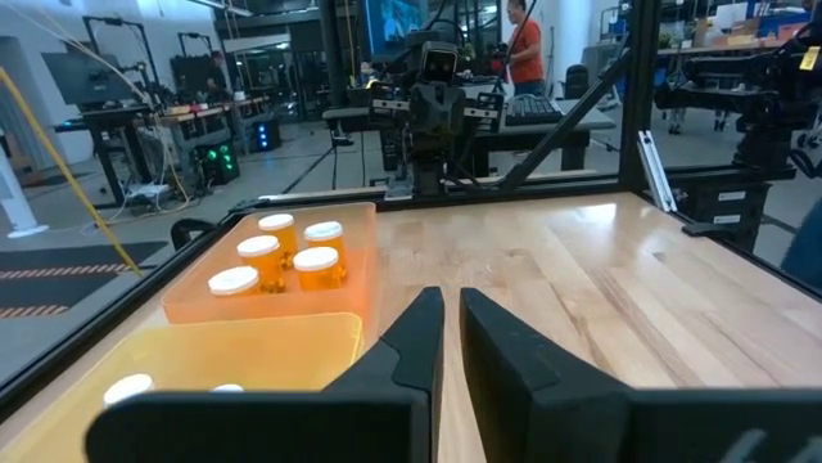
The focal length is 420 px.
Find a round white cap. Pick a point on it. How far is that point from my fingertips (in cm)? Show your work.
Where the fingertips would meet: pixel (453, 308), depth ≈ 11.0 cm
Round white cap: pixel (258, 246), depth ≈ 47.0 cm
Forward = object depth − fingertip depth = 47.0 − 11.0 = 36.0 cm
Right of the fingertips ≈ -18.6 cm
Down from the fingertips ≈ -0.7 cm
Total distance = √(forward² + right² + down²) = √(36.0² + (-18.6)² + (-0.7)²) = 40.5 cm
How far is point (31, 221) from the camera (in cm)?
355.6
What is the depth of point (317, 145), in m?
5.472
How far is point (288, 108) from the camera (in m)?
5.079
